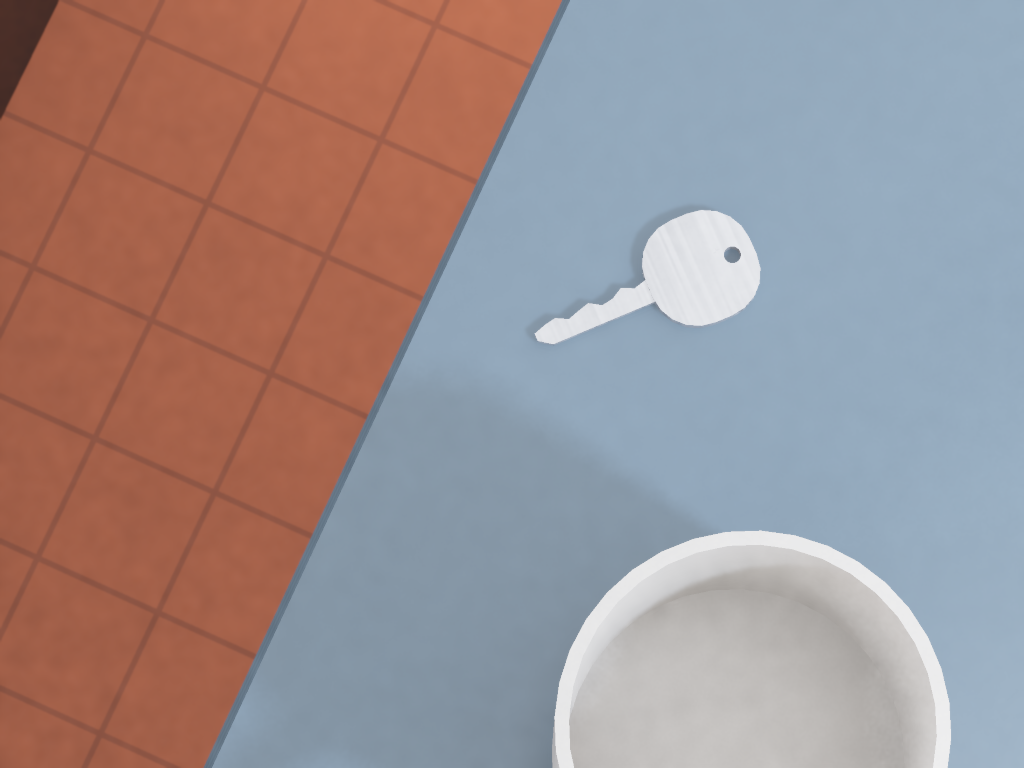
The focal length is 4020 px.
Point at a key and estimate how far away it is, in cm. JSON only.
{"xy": [679, 278], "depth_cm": 93.5}
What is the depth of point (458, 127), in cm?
168.7
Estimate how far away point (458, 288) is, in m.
0.94
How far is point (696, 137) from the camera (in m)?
0.94
